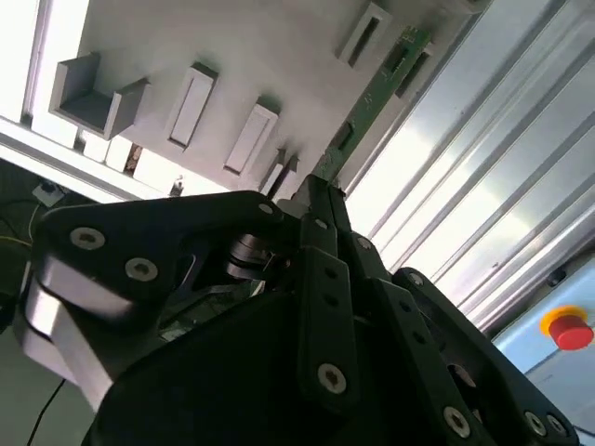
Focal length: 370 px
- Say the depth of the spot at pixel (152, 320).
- 0.072 meters
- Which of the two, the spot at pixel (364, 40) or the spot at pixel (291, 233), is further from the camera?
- The spot at pixel (364, 40)
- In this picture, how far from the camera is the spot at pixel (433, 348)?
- 0.083 meters
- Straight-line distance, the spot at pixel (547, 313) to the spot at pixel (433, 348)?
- 0.298 meters
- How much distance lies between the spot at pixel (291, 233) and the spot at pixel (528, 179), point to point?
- 0.247 meters
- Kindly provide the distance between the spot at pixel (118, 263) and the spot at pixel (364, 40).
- 0.198 meters
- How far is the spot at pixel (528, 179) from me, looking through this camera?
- 0.285 meters
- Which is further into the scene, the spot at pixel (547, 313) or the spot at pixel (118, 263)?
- The spot at pixel (547, 313)
